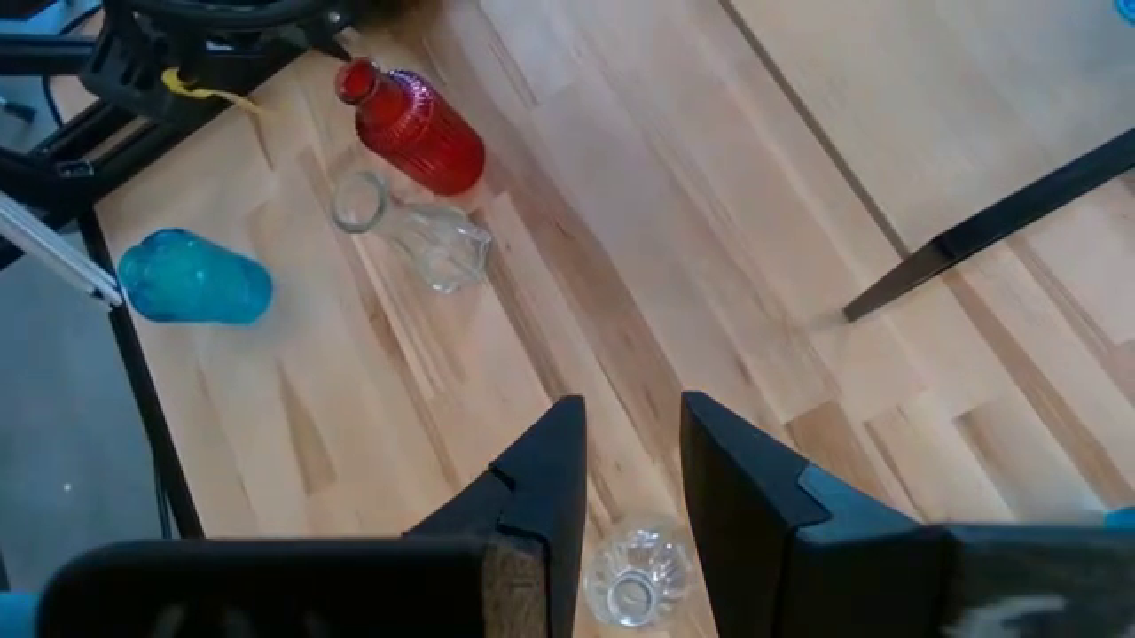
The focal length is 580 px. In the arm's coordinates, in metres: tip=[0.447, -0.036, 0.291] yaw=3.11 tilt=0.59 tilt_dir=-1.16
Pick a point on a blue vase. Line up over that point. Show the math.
Blue vase: at (190, 282)
Spot straight below the gripper: (715, 419)
Error right in the image ≈ -0.364 m
Error up in the image ≈ 0.097 m
Image right, in the arm's axes = (cos(yaw), sin(yaw)) = (cos(3.11), sin(3.11)) = (-1.000, 0.032)
Image up, in the arm's axes = (-sin(yaw), cos(yaw)) = (-0.032, -1.000)
Move = error right × image right + error up × image up = -0.364 × (-1.000, 0.032) + 0.097 × (-0.032, -1.000) = (0.361, -0.109) m
Target = tip + move = (0.447, -0.036) + (0.361, -0.109) = (0.808, -0.145) m
Length of the move = √(0.361² + (-0.109)²) = 0.377 m
Already lined up (within 0.02 m)? 0.377 ≥ 0.02, so no
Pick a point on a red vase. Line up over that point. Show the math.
Red vase: at (412, 126)
Spot straight below the gripper: (715, 419)
Error right in the image ≈ -0.178 m
Error up in the image ≈ 0.185 m
Image right, in the arm's axes = (cos(yaw), sin(yaw)) = (cos(3.11), sin(3.11)) = (-1.000, 0.032)
Image up, in the arm's axes = (-sin(yaw), cos(yaw)) = (-0.032, -1.000)
Move = error right × image right + error up × image up = -0.178 × (-1.000, 0.032) + 0.185 × (-0.032, -1.000) = (0.172, -0.191) m
Target = tip + move = (0.447, -0.036) + (0.172, -0.191) = (0.619, -0.227) m
Length of the move = √(0.172² + (-0.191)²) = 0.257 m
Already lined up (within 0.02 m)? 0.257 ≥ 0.02, so no
